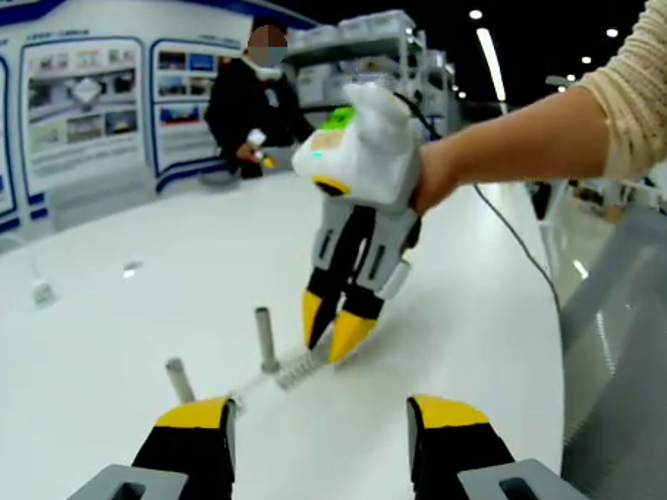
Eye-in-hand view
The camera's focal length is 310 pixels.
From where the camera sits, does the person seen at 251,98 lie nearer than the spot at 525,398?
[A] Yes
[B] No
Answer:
[B] No
